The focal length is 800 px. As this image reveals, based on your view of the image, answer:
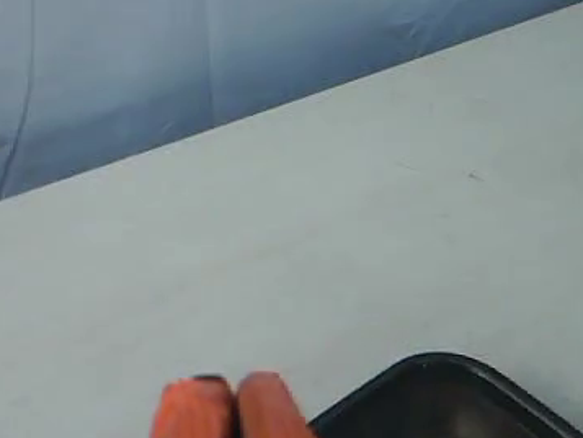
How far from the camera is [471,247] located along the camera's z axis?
0.642 metres

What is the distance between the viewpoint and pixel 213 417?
0.099 m

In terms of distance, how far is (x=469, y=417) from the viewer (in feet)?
1.544

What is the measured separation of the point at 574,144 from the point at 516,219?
13.0 cm

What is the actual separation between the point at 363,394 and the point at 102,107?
1.355ft

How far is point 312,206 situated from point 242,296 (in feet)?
0.391

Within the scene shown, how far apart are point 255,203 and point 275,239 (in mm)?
46

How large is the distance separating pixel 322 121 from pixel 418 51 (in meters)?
0.228

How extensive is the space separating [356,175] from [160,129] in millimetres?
210

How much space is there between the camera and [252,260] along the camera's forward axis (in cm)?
61.8

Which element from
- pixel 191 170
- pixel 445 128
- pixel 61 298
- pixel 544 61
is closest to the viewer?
pixel 61 298

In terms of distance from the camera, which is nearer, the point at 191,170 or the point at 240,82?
the point at 191,170

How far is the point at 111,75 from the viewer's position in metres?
0.721

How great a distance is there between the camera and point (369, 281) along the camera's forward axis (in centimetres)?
60.7

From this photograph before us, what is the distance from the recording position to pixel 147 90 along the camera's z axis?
0.753m

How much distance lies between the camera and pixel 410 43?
36.32 inches

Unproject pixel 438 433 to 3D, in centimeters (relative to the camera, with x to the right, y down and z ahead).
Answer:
(8.6, 12.6, 48.3)

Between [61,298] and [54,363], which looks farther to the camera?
[61,298]

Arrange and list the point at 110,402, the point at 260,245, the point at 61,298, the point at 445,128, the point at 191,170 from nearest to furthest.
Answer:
1. the point at 110,402
2. the point at 61,298
3. the point at 260,245
4. the point at 191,170
5. the point at 445,128

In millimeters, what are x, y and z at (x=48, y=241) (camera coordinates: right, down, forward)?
(-193, 17, 625)

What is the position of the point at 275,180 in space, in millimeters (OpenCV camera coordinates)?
(-14, -33, 694)

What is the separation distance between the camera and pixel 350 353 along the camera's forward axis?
0.553 m

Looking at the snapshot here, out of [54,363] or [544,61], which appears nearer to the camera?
[54,363]
